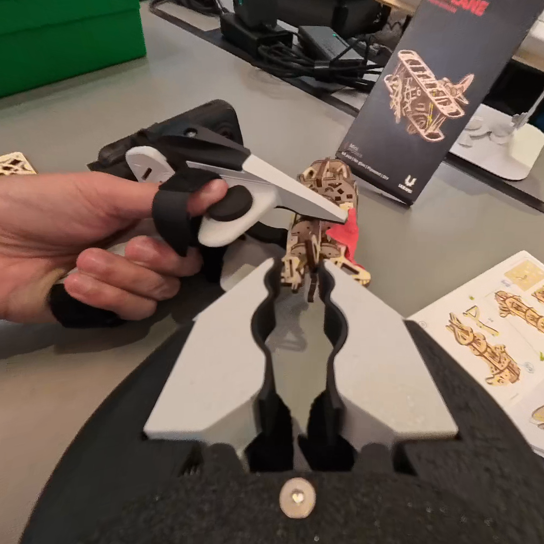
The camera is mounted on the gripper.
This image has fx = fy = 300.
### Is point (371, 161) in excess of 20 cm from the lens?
Yes.

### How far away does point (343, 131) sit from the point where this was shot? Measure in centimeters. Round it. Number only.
38

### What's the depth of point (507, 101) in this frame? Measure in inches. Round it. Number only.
58

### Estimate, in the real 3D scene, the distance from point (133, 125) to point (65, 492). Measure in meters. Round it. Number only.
0.38

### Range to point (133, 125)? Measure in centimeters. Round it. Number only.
36

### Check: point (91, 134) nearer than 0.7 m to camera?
Yes.

